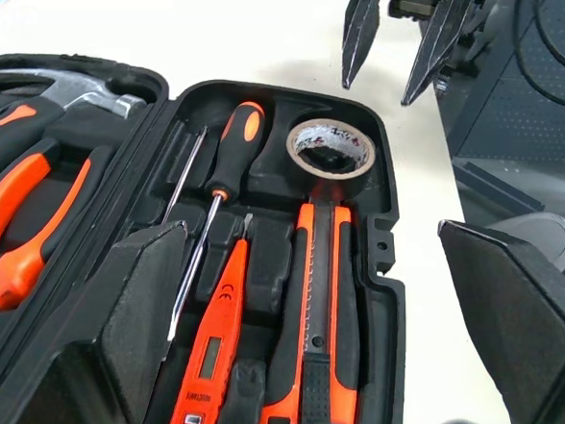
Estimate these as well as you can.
| d(the utility knife at 322,301, the orange tester screwdriver at 216,338) | 4.9 centimetres |
| true distance the black tool case at 383,259 to the orange-and-black screwdriver at 234,155 | 10.3 centimetres |
| the black tool case at 383,259 z-depth | 18.2 centimetres |
| the orange-and-black screwdriver at 234,155 observed depth | 22.3 centimetres |
| the orange tester screwdriver at 216,338 range from camera | 15.7 centimetres |
